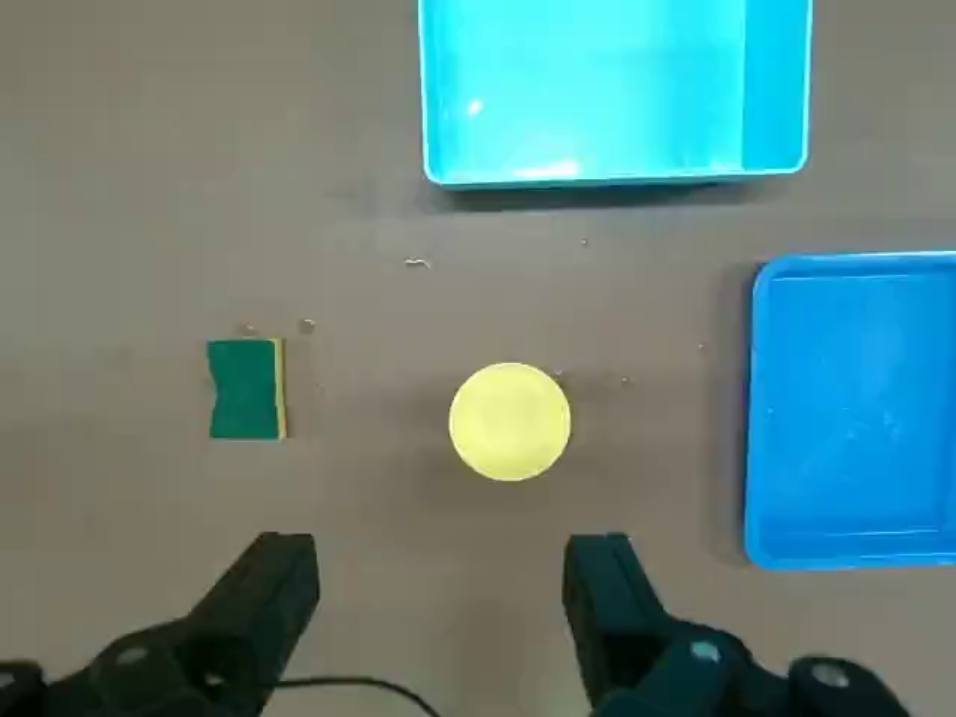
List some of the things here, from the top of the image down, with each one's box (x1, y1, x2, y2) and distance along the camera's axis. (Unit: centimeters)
blue plastic tray: [418, 0, 811, 188], 57.0 cm
blue plastic tray: [745, 252, 956, 569], 62.6 cm
green sponge: [208, 338, 287, 439], 60.4 cm
yellow round disc: [450, 363, 571, 481], 60.5 cm

